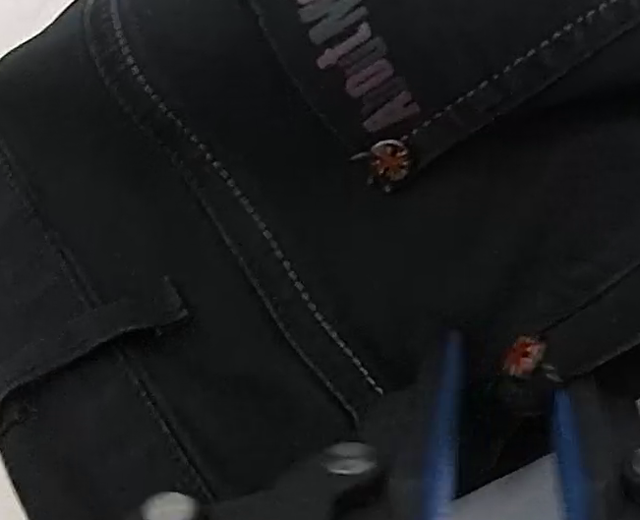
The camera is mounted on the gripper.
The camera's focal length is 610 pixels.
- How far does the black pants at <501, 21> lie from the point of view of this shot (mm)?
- approx. 117 mm
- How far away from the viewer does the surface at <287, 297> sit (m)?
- approx. 0.136 m
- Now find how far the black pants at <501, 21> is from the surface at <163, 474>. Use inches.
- approx. 5.1 in
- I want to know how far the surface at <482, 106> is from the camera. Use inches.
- approx. 4.7 in
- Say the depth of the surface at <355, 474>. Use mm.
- approx. 78 mm
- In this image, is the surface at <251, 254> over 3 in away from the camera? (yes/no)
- yes
